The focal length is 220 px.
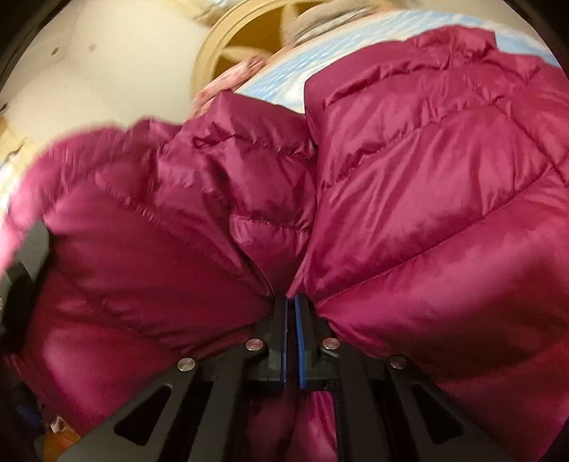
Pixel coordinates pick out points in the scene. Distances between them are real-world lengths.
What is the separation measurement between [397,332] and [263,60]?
155.3cm

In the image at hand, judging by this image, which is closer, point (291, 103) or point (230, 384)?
point (230, 384)

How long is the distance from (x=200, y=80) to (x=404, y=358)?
1.88m

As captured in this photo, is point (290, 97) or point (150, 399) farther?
point (290, 97)

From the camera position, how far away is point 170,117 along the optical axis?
153.9 centimetres

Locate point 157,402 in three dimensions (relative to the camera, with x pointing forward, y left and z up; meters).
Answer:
(0.046, 0.041, -0.050)

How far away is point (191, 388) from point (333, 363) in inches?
1.97

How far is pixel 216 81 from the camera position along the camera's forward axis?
91.7 centimetres

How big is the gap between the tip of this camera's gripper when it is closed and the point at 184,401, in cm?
8.8

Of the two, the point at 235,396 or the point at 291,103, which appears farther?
the point at 291,103

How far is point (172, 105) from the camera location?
4.698 feet

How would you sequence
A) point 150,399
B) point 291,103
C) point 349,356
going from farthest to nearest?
point 291,103 → point 349,356 → point 150,399

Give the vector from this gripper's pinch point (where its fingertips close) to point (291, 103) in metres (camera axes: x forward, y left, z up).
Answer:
(0.182, -0.007, 0.271)

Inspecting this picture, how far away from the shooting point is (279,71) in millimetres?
560

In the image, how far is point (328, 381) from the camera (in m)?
0.06

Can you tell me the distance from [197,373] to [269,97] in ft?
1.72

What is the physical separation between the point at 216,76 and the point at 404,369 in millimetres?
1817

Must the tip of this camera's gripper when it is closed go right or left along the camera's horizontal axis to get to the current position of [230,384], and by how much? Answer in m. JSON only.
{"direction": "left", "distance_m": 0.018}

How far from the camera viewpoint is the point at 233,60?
1101mm

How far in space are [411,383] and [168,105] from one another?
7.101 ft

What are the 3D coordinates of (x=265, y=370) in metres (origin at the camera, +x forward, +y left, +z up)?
(0.068, 0.008, -0.044)

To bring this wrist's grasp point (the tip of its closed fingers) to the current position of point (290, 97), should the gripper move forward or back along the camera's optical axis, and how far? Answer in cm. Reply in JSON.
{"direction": "forward", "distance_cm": 20.7}

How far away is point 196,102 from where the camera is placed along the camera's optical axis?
1.00 m

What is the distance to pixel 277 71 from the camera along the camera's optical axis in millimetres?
576

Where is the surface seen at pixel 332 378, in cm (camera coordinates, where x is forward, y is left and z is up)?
(6.4, -1.6, -4.6)

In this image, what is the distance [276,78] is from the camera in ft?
1.69

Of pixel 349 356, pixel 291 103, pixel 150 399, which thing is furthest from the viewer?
pixel 291 103
